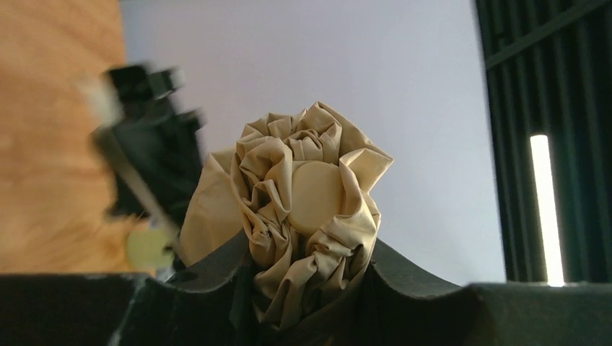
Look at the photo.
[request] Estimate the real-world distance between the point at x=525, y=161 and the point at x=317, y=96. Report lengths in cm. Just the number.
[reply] 233.5
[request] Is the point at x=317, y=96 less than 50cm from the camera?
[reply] no
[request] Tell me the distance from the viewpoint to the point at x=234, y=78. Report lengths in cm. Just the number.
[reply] 82.8
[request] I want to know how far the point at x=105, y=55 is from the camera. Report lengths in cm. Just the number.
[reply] 65.1
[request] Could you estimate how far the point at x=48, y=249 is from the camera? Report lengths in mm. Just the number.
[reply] 437
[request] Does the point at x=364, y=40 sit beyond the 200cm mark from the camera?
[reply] no
